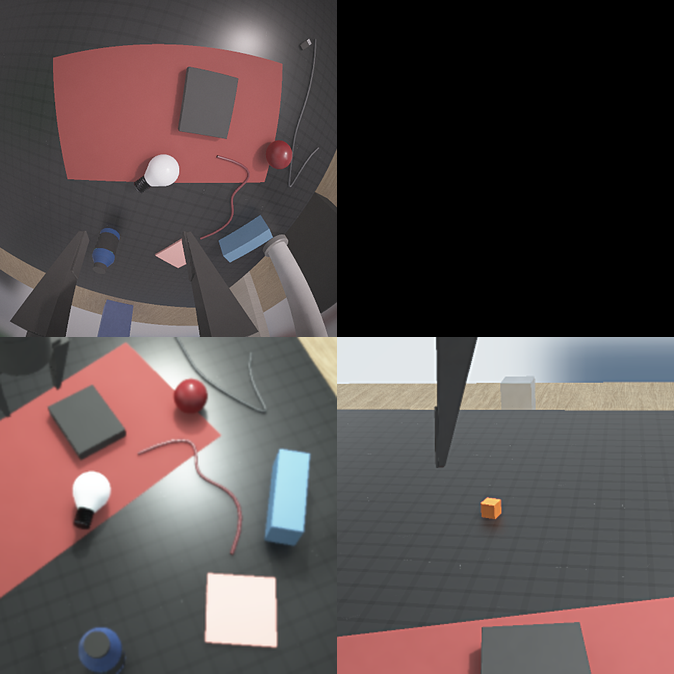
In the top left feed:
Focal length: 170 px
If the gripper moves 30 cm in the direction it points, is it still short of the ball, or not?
nope
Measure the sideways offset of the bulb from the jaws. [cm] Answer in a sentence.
The off-center distance of the bulb from the gripper centerline is 2.7 cm right.
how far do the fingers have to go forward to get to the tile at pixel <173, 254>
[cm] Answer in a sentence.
Along the tool axis, the tile at pixel <173, 254> sits beyond the tool tip by 20.8 cm.
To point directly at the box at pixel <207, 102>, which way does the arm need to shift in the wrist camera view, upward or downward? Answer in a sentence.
As shown by the wrist cam, the gripper reaches the box at pixel <207, 102> in aim by moving up.
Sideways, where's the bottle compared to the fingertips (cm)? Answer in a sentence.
In the left-right direction, the bottle is displaced from the claw by 8.6 cm left.
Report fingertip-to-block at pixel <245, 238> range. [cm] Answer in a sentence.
Measured at the fingertips, my distance to the block at pixel <245, 238> is 36.8 cm.
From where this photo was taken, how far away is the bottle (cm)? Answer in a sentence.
Along the camera's viewing axis, the bottle is 34.6 cm out.
